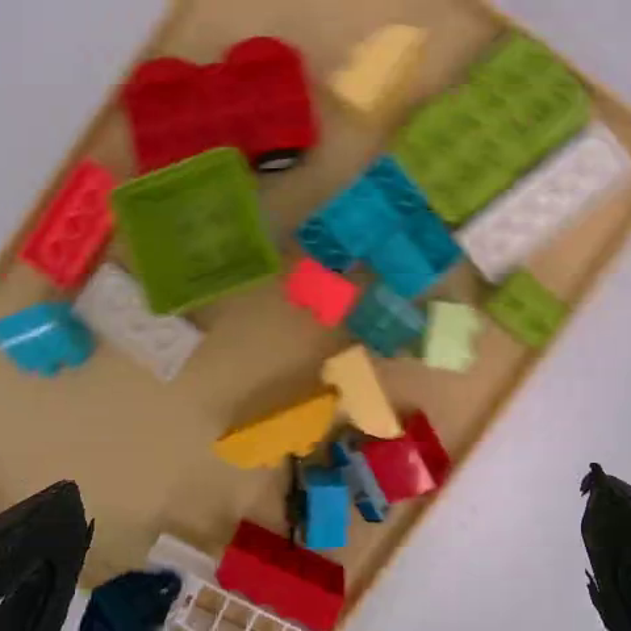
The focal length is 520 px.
To get the green bin at (x=193, y=230) over to the pale yellow sloped block at (x=360, y=392), would it have to go right or left in the image? Answer: right
To reach the green bin at (x=193, y=230), does the white block at (x=548, y=197) need to go left or right, judging by the image? Answer: left
Is the pale yellow sloped block at (x=360, y=392) narrow enough relative to a 0.039 meters gripper opening? Answer: yes
what move in the camera's directions, left/right, up/down and forward/back, gets the yellow-orange sloped block at (x=279, y=433) to where the white block at (x=548, y=197) is? [m] Answer: right: 0.135 meters; up: 0.117 meters; forward: 0.011 meters
Is the green bin at (x=193, y=230) narrow enough to fit between the fingers when they open to 0.03 meters? Answer: no
